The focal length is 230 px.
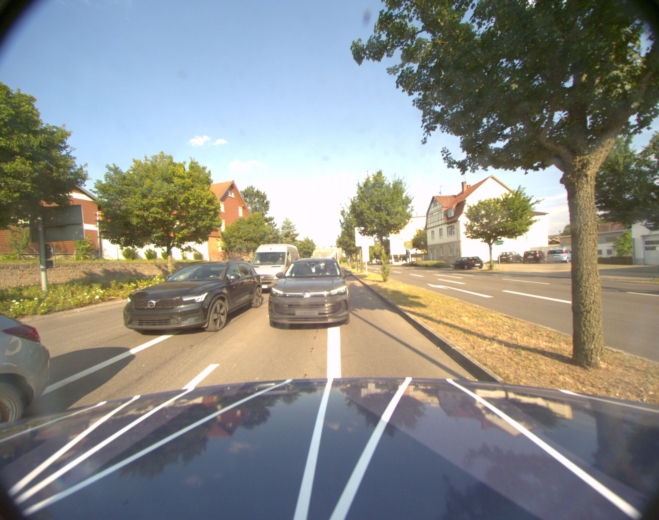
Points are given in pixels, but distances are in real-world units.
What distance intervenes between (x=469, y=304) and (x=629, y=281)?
11.4m

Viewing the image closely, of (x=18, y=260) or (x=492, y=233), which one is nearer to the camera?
(x=18, y=260)

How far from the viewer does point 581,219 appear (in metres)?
2.45

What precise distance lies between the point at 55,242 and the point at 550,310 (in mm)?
17930

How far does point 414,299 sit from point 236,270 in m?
6.10

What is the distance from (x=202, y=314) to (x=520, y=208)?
78.7 ft

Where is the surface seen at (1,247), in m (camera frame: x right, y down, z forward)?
(-21.83, -1.01, 15.32)

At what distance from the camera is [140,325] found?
4414mm

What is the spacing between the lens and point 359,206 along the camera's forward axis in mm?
12035

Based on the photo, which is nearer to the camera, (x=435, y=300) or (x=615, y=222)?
(x=435, y=300)

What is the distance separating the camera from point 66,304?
27.7 feet

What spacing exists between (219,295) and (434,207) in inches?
1630

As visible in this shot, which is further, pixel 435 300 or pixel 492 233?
pixel 492 233

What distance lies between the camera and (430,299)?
27.2 ft

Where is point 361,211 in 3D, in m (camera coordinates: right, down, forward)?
(1.56, -2.55, 11.65)

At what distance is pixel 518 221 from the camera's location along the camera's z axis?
1939cm

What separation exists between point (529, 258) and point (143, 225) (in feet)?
120

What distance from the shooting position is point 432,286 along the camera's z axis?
12.7 m

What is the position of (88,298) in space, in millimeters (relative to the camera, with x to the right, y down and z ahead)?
(-9146, 1366, 8748)

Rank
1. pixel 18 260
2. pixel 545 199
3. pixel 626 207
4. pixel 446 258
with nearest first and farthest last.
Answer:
pixel 626 207 → pixel 18 260 → pixel 545 199 → pixel 446 258

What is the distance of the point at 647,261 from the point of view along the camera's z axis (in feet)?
70.1

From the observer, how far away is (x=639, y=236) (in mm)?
21601

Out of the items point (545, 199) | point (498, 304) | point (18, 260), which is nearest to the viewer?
point (498, 304)
